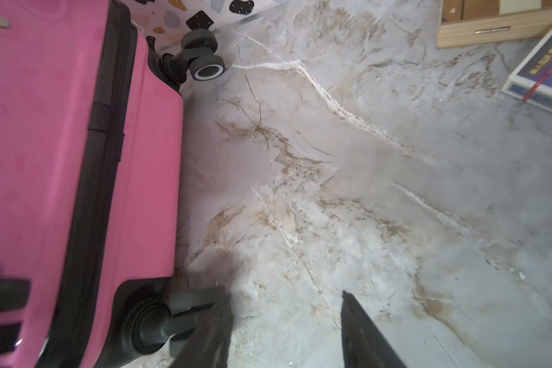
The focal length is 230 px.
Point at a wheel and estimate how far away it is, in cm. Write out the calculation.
Position in the image: (208, 66)
Opposite edges: (190, 71), (224, 63)
Size in the image = √((224 - 190)² + (71 - 63)²) = 35 px
True size ≈ 5.1 cm
Depth = focal length × true size / size in the image = 230 × 5.1 / 35 = 33.5 cm
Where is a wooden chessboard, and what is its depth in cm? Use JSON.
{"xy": [493, 8], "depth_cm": 19.8}
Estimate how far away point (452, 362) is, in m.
0.17
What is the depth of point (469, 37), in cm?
21.6
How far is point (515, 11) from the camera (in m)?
0.19
